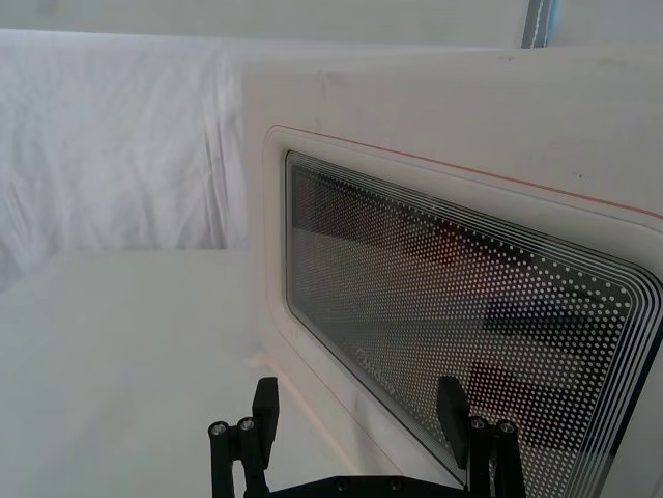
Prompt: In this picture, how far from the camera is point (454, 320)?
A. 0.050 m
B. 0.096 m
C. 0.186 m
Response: C. 0.186 m

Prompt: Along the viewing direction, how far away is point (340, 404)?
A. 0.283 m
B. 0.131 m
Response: A. 0.283 m

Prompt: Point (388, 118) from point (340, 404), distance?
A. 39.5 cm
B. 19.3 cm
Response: B. 19.3 cm

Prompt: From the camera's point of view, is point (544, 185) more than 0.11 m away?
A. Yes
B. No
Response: A. Yes

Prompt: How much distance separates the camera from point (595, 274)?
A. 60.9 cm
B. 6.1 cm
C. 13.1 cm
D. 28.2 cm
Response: C. 13.1 cm

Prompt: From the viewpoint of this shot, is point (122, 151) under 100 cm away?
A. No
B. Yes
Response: B. Yes

